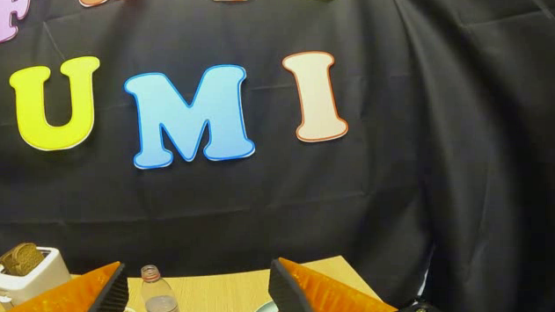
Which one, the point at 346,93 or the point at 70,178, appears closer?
the point at 70,178

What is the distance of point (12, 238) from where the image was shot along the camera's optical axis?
62.1 cm

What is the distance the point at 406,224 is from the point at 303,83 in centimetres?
63.0

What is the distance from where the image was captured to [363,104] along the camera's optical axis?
0.894 meters

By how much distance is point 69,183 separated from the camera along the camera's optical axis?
2.273 feet

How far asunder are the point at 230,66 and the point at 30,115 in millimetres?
664

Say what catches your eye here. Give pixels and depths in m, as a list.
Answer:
- bottle (162,307): 0.406 m

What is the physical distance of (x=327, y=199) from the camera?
873mm

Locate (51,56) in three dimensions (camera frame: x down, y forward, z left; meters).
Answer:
(-0.369, 0.643, 0.696)

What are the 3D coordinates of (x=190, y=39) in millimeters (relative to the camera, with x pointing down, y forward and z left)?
(-405, 770, 246)

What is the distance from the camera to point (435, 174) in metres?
0.826

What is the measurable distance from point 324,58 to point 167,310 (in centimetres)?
87.1

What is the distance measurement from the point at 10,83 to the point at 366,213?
4.224 feet

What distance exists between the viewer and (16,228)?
0.628 meters

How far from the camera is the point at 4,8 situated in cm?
54.2

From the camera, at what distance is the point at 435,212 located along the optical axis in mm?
822
